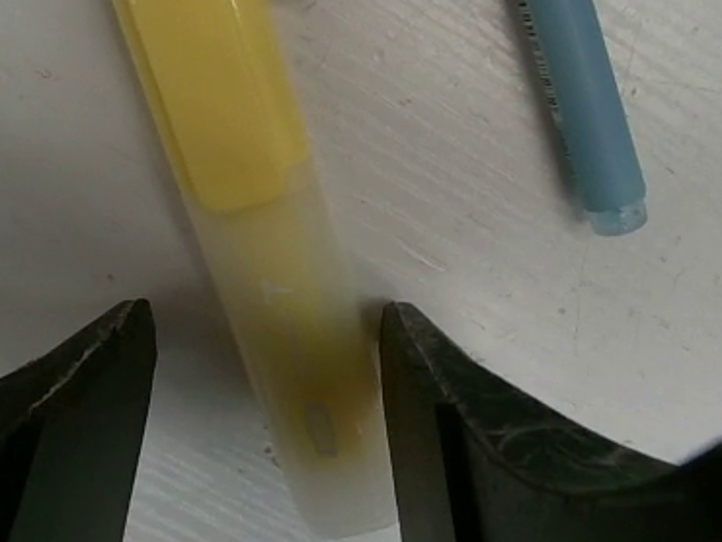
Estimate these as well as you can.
Between the spot at (432, 531) and the spot at (127, 287), the one lying at greater depth is the spot at (127, 287).
From the viewpoint of this photo, the spot at (262, 387) is 0.147 m away.
The spot at (432, 531) and the spot at (486, 193) are 0.072 m apart.
